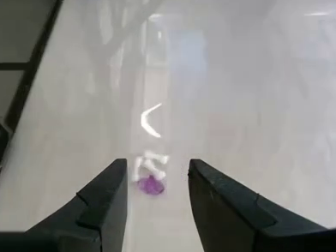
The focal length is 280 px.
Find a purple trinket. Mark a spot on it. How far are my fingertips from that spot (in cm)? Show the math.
Where the fingertips would meet: pixel (165, 174), depth ≈ 10.9 cm
Purple trinket: pixel (151, 186), depth ≈ 25.1 cm
Forward = object depth - fingertip depth = 25.1 - 10.9 = 14.2 cm
Right of the fingertips ≈ 0.1 cm
Down from the fingertips ≈ 3.5 cm
Straight-line distance = √(forward² + right² + down²) = √(14.2² + 0.1² + 3.5²) = 14.6 cm
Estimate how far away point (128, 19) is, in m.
0.412
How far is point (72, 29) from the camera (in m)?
0.407
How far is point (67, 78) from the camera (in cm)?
34.4
